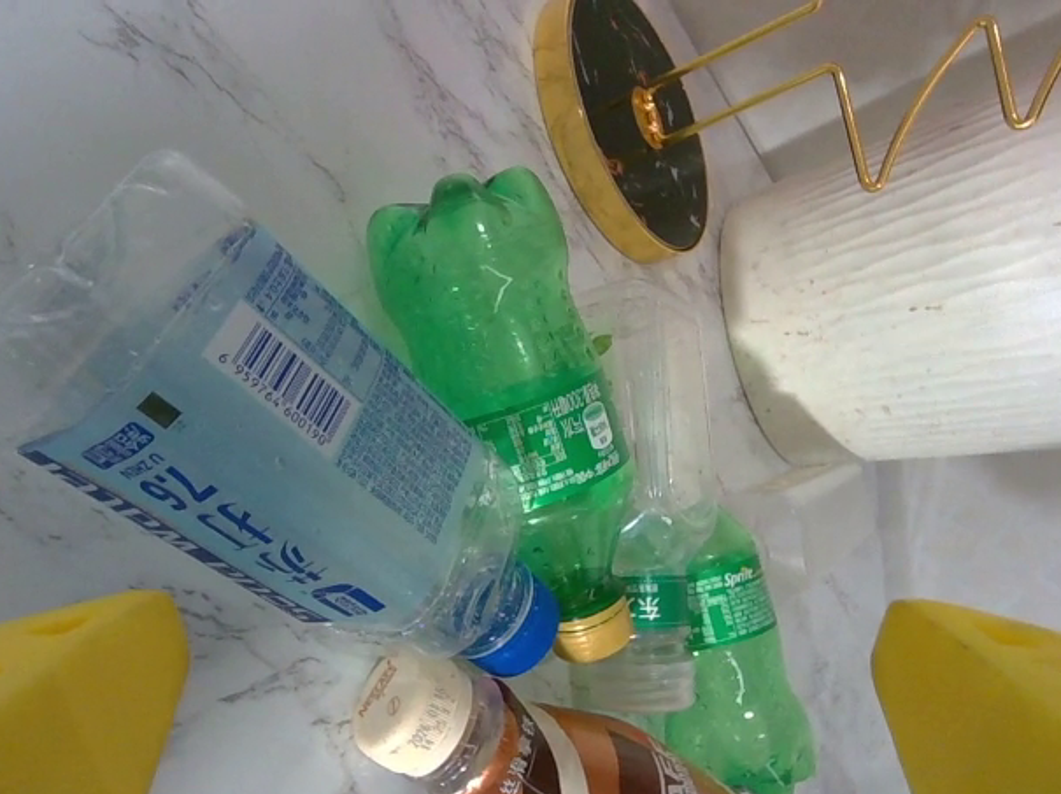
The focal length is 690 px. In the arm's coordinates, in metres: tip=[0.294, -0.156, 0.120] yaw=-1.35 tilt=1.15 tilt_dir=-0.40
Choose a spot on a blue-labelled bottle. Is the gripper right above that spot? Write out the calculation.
Blue-labelled bottle: at (176, 368)
Spot straight below the gripper: (161, 628)
Gap right in the picture ≈ -0.032 m, ignoring height (the point only appears right of the landing spot because of the viewpoint)
Gap up in the picture ≈ 0.042 m
Picture right, in the arm's axes = (cos(yaw), sin(yaw)) = (cos(-1.35), sin(-1.35)) = (0.219, -0.976)
Picture up, in the arm's axes = (-sin(yaw), cos(yaw)) = (0.976, 0.219)
Move = gap right × picture right + gap up × picture up = -0.032 × (0.219, -0.976) + 0.042 × (0.976, 0.219) = (0.034, 0.040) m
New position = tip + move = (0.294, -0.156) + (0.034, 0.040) = (0.328, -0.116) m
Length of the move = √(0.034² + 0.040²) = 0.052 m
Lined up (within 0.02 m)? 0.052 ≥ 0.02, so no
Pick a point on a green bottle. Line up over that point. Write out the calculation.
Green bottle: at (467, 263)
Spot straight below the gripper: (161, 628)
Gap right in the picture ≈ 0.048 m
Gap up in the picture ≈ 0.103 m
Picture right, in the arm's axes = (cos(yaw), sin(yaw)) = (cos(-1.35), sin(-1.35)) = (0.219, -0.976)
Picture up, in the arm's axes = (-sin(yaw), cos(yaw)) = (0.976, 0.219)
Move = gap right × picture right + gap up × picture up = 0.048 × (0.219, -0.976) + 0.103 × (0.976, 0.219) = (0.111, -0.024) m
New position = tip + move = (0.294, -0.156) + (0.111, -0.024) = (0.405, -0.180) m
Length of the move = √(0.111² + (-0.024)²) = 0.114 m
Lined up before the move (within 0.02 m)? 0.114 ≥ 0.02, so no
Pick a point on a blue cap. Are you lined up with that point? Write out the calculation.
Blue cap: at (530, 644)
Spot straight below the gripper: (161, 628)
Gap right in the picture ≈ 0.088 m
Gap up in the picture ≈ -0.001 m
Picture right, in the arm's axes = (cos(yaw), sin(yaw)) = (cos(-1.35), sin(-1.35)) = (0.219, -0.976)
Picture up, in the arm's axes = (-sin(yaw), cos(yaw)) = (0.976, 0.219)
Move = gap right × picture right + gap up × picture up = 0.088 × (0.219, -0.976) + (-0.001) × (0.976, 0.219) = (0.018, -0.086) m
New position = tip + move = (0.294, -0.156) + (0.018, -0.086) = (0.312, -0.242) m
Length of the move = √(0.018² + (-0.086)²) = 0.088 m
Lined up (within 0.02 m)? 0.088 ≥ 0.02, so no
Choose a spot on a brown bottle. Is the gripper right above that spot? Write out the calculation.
Brown bottle: at (549, 772)
Spot straight below the gripper: (161, 628)
Gap right in the picture ≈ 0.098 m
Gap up in the picture ≈ -0.036 m
Picture right, in the arm's axes = (cos(yaw), sin(yaw)) = (cos(-1.35), sin(-1.35)) = (0.219, -0.976)
Picture up, in the arm's axes = (-sin(yaw), cos(yaw)) = (0.976, 0.219)
Move = gap right × picture right + gap up × picture up = 0.098 × (0.219, -0.976) + (-0.036) × (0.976, 0.219) = (-0.014, -0.104) m
New position = tip + move = (0.294, -0.156) + (-0.014, -0.104) = (0.280, -0.260) m
Length of the move = √((-0.014)² + (-0.104)²) = 0.105 m
Lined up (within 0.02 m)? 0.105 ≥ 0.02, so no
